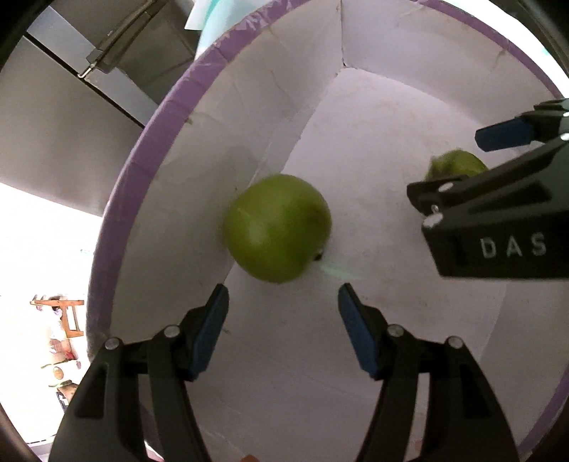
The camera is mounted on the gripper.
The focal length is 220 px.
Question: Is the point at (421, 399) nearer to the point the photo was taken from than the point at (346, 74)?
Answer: yes

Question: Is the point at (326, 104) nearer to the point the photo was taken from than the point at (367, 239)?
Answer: no

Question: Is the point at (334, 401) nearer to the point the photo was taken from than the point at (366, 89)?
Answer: yes

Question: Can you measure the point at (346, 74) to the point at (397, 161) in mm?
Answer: 129mm

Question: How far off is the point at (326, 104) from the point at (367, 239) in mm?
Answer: 146mm

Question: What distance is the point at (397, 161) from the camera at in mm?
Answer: 171mm

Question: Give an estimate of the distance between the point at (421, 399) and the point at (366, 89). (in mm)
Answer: 326mm

